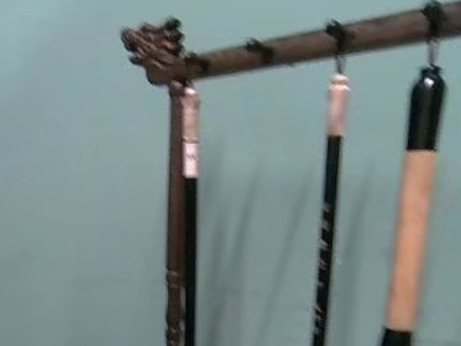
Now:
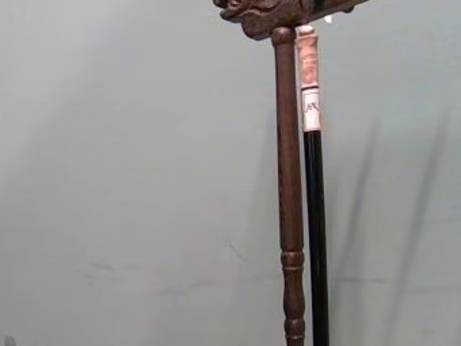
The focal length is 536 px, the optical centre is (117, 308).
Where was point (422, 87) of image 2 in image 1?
[297, 137]
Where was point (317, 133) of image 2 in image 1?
[195, 180]
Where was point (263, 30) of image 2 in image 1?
[162, 80]
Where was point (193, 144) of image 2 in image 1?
[112, 154]
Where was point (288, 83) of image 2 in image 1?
[178, 129]
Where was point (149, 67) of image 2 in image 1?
[78, 77]
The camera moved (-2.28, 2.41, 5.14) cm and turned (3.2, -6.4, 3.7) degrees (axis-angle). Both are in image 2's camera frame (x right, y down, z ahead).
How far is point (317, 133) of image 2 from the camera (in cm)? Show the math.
In image 1: (195, 180)
Lens distortion: small
Corrected for the turn = (195, 180) rotated by (-3.2, 6.4, -3.7) degrees = (248, 202)
Parallax in x = 248 - 317 = -69 px
Pixels from centre = 248 - 117 = 131 px
Depth = (focal length · move right - pixels from centre · move ahead) / parallax = (536 · (-2.28) - 131 · 5.14) / (-69) = (-1222.08 - 673.34) / (-69) = -1895.42 / (-69) = 27.5 cm
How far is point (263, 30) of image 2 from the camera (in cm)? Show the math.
In image 1: (162, 80)
Lens distortion: small
Corrected for the turn = (162, 80) rotated by (-3.2, 6.4, -3.7) degrees = (208, 107)
Parallax in y = 107 - 30 = 77 px
Pixels from centre = 107 - 308 = -201 px
Depth = (focal length · move down - pixels from centre · move ahead) / parallax = (536 · 2.41 - (-201) · 5.14) / 77 = (1291.76 - (-1033.14)) / 77 = 2324.9 / 77 = 30.2 cm
